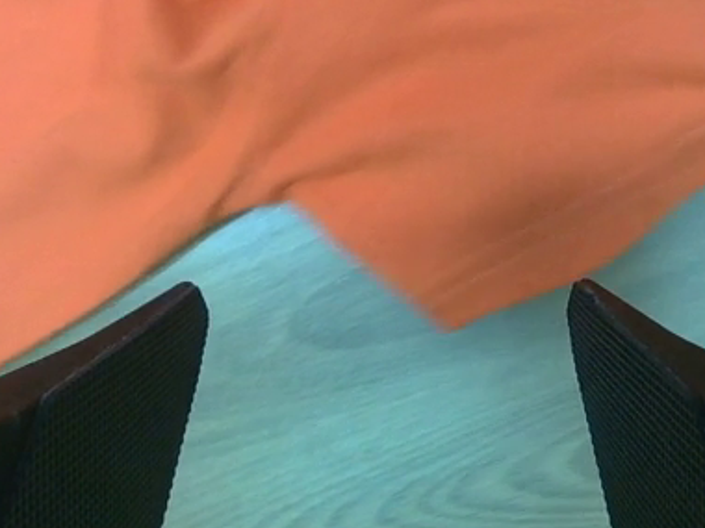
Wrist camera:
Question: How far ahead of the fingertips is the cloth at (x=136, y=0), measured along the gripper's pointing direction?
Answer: 133 millimeters forward.

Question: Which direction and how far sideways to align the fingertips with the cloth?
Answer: For the cloth: 87 millimeters left.

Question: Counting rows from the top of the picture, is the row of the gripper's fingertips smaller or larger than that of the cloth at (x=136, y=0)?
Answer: The row number is larger for the gripper's fingertips.

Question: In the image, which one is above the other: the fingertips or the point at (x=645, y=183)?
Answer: In the image, the point at (x=645, y=183) is above the fingertips.

